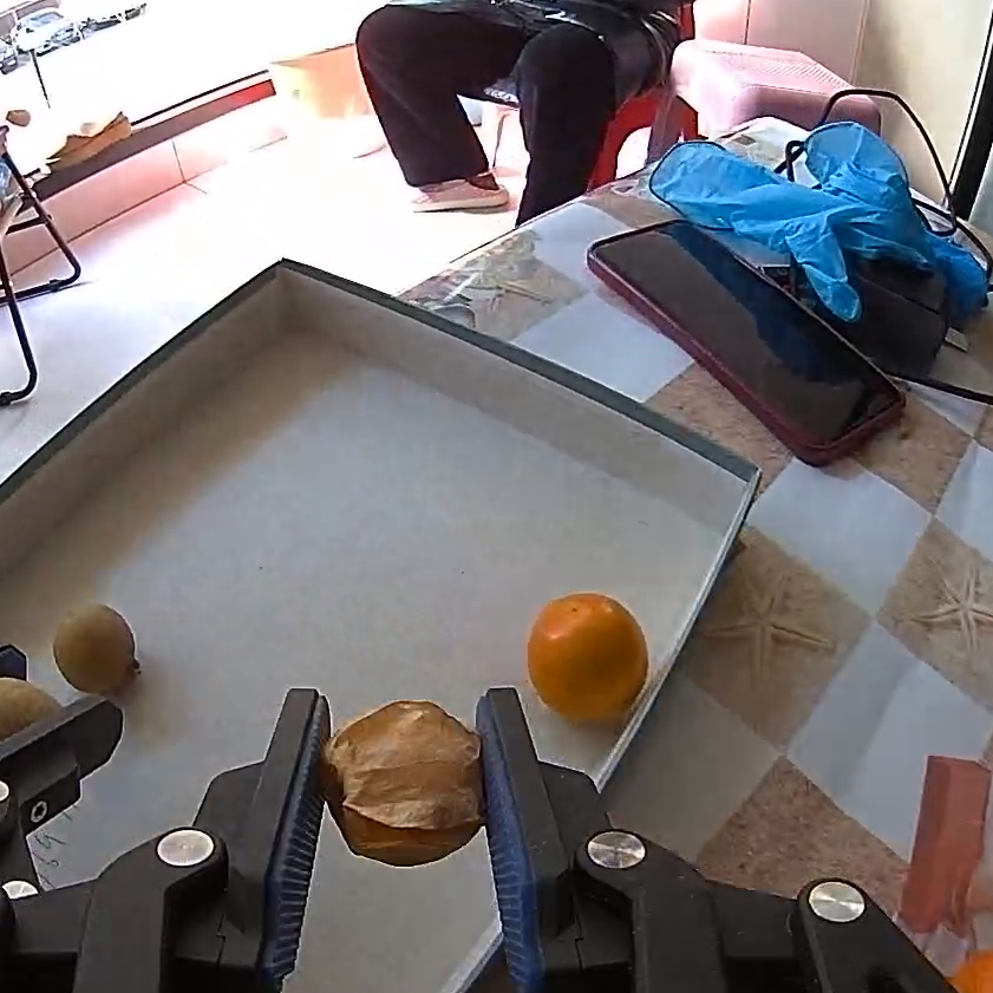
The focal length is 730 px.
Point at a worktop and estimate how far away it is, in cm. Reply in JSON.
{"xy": [987, 615], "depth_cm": 20.8}
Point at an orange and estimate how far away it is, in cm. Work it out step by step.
Pixel: (588, 657)
Opposite edges: (580, 725), (594, 592)
Size in the image = sqrt((594 - 580)**2 + (725 - 592)**2) = 134 px
Actual size ~ 3.6 cm
Depth = focal length * actual size / size in the image = 730 * 3.6 / 134 = 19.6 cm
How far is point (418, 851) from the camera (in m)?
0.107
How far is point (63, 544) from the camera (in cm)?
25.1
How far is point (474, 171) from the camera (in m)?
1.411
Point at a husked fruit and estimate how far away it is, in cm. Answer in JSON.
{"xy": [405, 784], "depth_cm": 10.9}
